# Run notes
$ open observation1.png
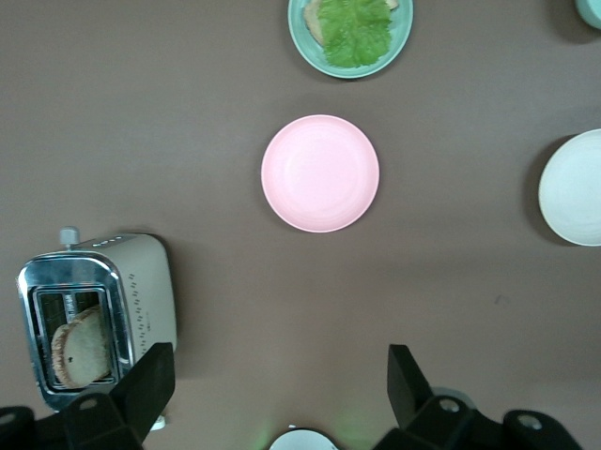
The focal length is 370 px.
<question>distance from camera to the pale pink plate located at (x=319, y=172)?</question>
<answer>Depth: 63.6 cm.</answer>
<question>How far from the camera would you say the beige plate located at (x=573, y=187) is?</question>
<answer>It's 60.3 cm away.</answer>
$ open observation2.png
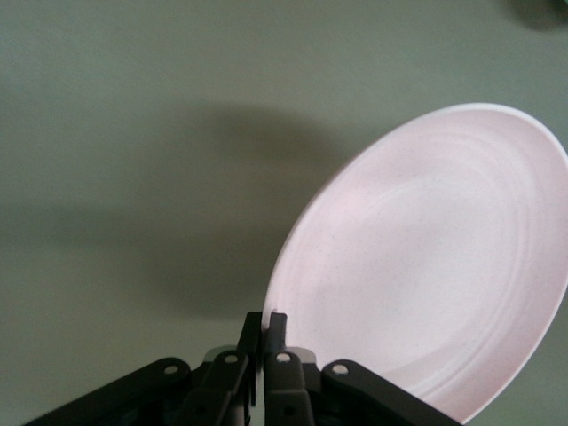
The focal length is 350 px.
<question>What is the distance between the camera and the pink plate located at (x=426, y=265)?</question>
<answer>It's 20.2 cm away.</answer>
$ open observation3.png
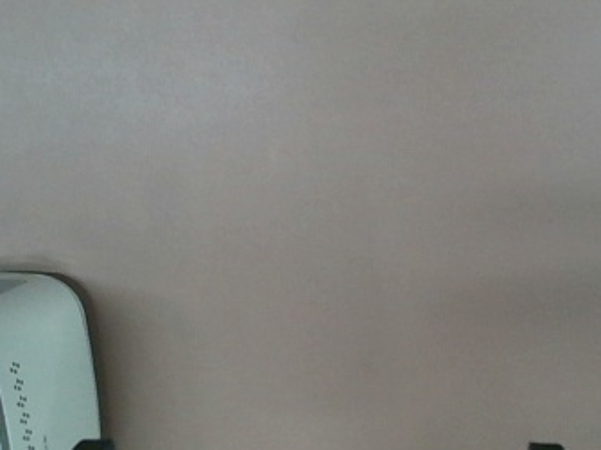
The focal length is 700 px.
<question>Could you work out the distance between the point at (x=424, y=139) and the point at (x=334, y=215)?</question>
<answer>Around 10.6 cm.</answer>
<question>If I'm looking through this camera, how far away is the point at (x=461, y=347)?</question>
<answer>63.6 cm from the camera.</answer>
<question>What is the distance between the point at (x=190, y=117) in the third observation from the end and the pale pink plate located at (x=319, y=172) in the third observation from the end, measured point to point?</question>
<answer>approx 24.7 cm</answer>
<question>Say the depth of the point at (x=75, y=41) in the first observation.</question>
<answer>62.1 cm or so.</answer>
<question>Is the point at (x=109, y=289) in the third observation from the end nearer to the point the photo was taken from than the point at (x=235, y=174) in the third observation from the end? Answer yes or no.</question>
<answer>Yes.</answer>
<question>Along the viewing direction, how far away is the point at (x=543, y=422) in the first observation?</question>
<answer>I'd estimate 9.4 cm.</answer>
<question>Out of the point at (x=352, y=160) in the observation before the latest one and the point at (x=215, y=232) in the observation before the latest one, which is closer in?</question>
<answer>It looks like the point at (x=352, y=160) in the observation before the latest one is nearer.</answer>
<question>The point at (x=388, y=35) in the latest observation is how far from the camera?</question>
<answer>Estimated at 60.4 cm.</answer>
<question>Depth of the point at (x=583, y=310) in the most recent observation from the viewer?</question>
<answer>62.0 cm from the camera.</answer>
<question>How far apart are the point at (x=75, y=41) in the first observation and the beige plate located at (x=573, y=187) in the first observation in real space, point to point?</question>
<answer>88.1 cm or so.</answer>
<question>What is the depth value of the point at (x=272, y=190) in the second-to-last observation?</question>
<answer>Its depth is about 30.6 cm.</answer>
